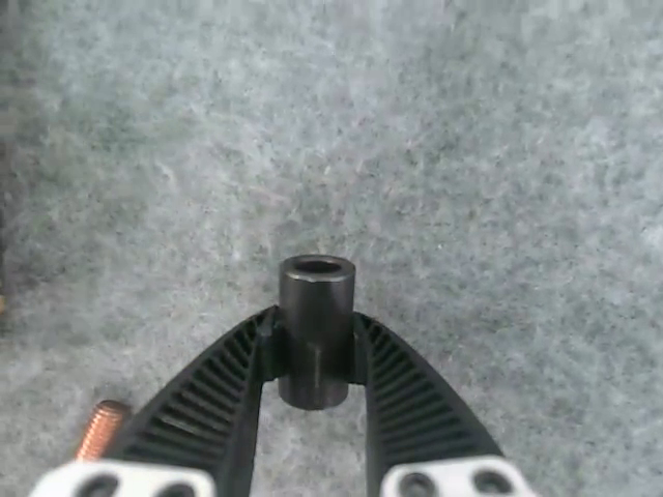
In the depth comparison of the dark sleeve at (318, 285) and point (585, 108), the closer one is the dark sleeve at (318, 285).
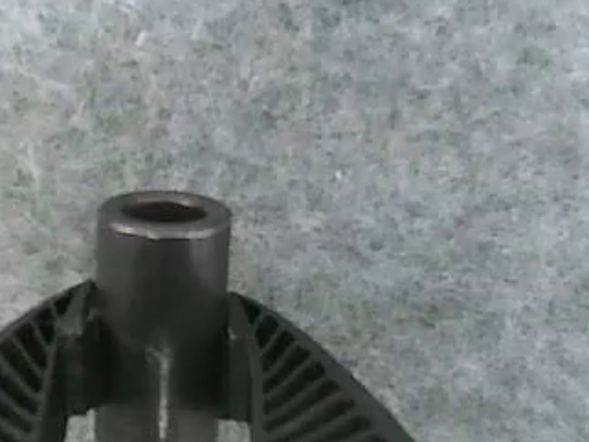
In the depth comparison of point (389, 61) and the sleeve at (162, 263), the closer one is the sleeve at (162, 263).
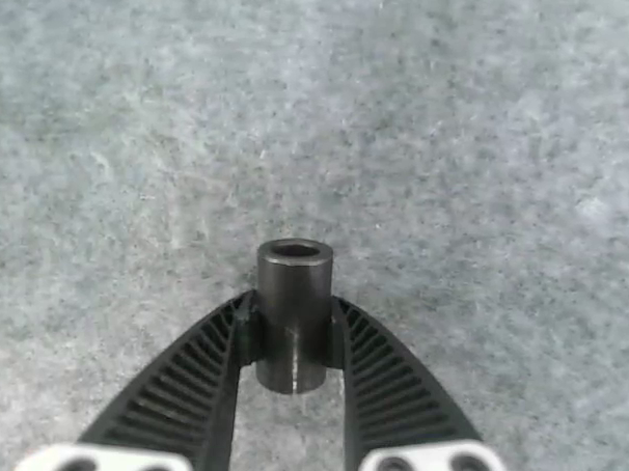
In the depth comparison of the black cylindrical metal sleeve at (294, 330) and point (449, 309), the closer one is the black cylindrical metal sleeve at (294, 330).
